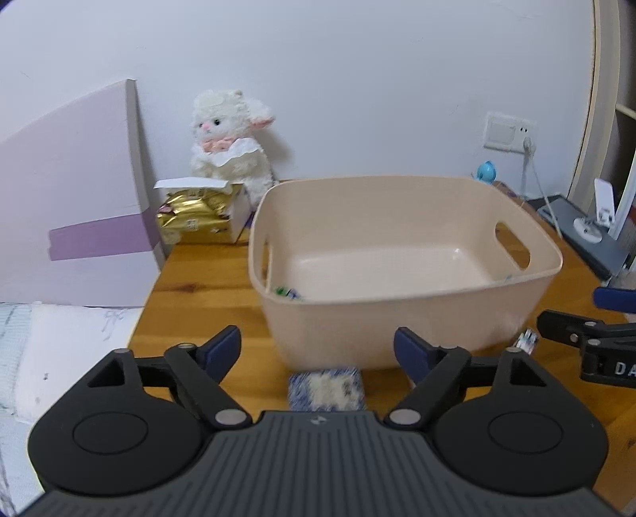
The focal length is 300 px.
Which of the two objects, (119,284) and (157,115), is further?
(119,284)

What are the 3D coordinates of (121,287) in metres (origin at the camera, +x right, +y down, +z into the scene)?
(-0.500, 0.073, 0.631)

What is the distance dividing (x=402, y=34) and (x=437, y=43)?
0.259 ft

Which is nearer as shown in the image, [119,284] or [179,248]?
[179,248]

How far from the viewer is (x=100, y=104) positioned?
16.93 inches

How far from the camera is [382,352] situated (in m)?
0.24

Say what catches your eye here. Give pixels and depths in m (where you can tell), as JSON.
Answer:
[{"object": "blue-and-white packet", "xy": [326, 388], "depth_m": 0.240}, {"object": "dropped packet", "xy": [284, 292]}, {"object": "beige plastic bin", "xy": [378, 326], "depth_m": 0.214}, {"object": "purple board", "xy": [80, 191], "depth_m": 0.501}, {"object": "white plush lamb", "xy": [227, 147], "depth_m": 0.471}]

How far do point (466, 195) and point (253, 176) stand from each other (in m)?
0.36

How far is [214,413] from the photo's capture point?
0.197 feet

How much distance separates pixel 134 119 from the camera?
48.6 centimetres

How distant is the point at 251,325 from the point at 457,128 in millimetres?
596

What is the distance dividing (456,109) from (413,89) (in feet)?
0.38

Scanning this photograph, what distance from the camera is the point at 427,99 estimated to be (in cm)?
53.7

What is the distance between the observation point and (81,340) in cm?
57.1

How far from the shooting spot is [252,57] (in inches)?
18.43

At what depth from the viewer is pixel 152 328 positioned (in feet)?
1.05

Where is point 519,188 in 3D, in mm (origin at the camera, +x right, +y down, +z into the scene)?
(559, -195, 674)
